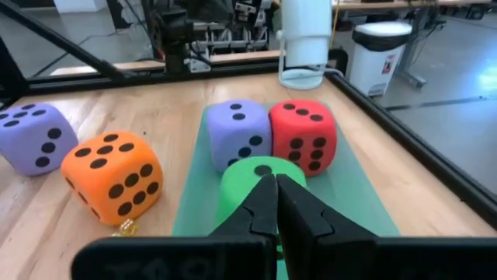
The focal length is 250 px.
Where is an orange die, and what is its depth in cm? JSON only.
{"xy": [111, 169], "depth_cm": 25.4}
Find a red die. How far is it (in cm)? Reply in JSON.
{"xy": [303, 120], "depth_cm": 31.3}
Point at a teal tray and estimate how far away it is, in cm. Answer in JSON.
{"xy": [342, 187], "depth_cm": 32.9}
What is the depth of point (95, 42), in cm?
347.6
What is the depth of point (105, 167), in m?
0.253
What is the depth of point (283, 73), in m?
0.588
